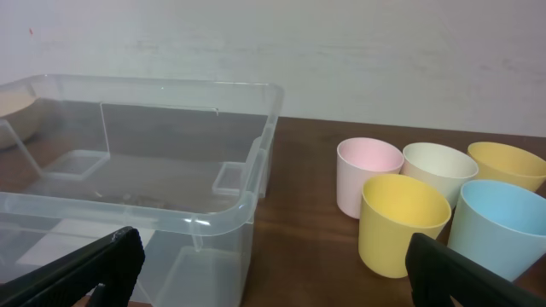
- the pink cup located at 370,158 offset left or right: Right by 12.6 cm.
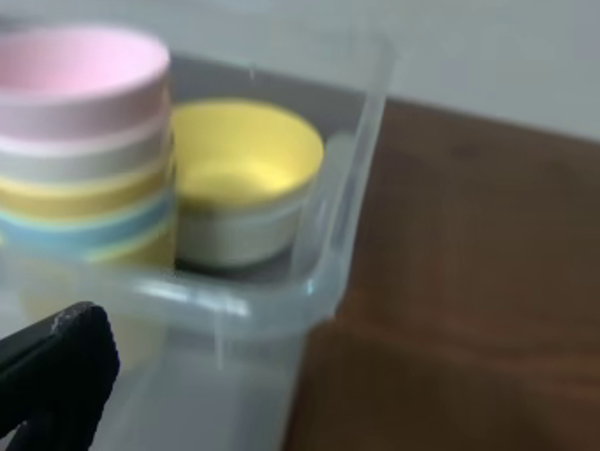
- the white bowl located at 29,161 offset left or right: Left by 12.0 cm.
